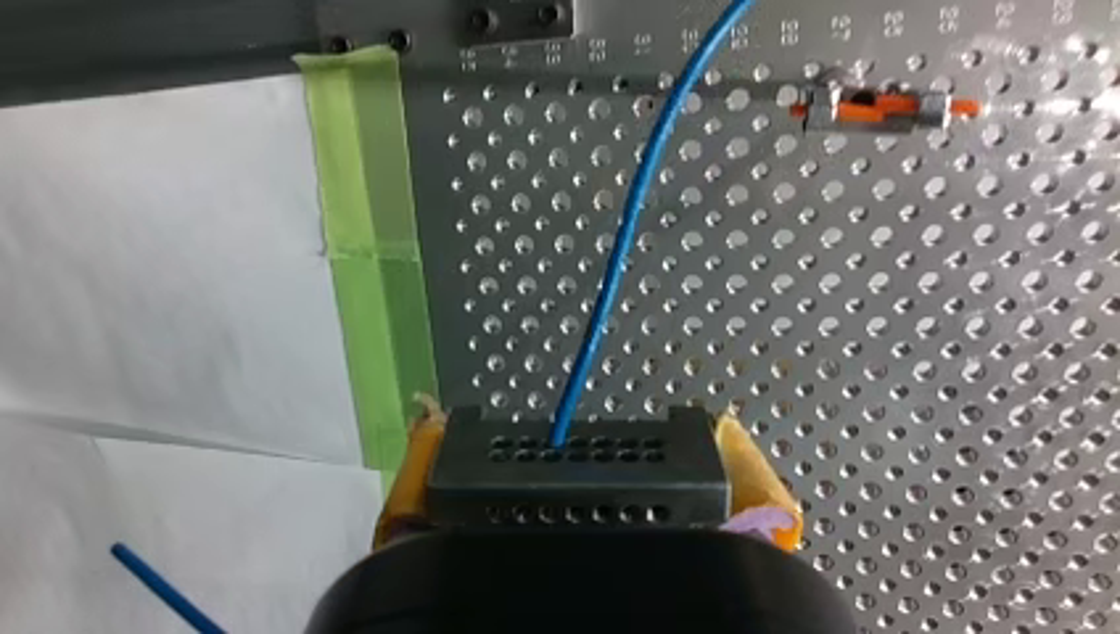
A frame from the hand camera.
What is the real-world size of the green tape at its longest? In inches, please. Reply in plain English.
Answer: It's about 7.6in long.
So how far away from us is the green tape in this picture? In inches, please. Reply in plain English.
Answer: 15.8in.
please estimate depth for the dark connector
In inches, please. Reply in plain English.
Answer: It's 4.5in away.
